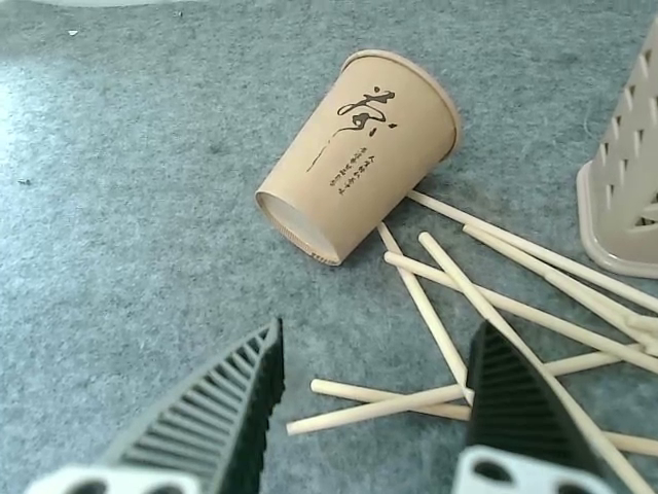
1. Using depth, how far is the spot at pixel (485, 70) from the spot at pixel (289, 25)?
149 mm
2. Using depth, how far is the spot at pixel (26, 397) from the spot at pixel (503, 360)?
212 mm
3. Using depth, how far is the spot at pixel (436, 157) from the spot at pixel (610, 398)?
118 mm
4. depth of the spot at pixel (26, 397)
213 mm
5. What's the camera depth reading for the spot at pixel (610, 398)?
175 mm
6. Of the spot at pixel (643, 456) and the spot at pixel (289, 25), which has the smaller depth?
the spot at pixel (643, 456)
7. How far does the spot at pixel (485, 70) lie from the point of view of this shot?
274 mm
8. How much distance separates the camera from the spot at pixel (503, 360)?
109 mm
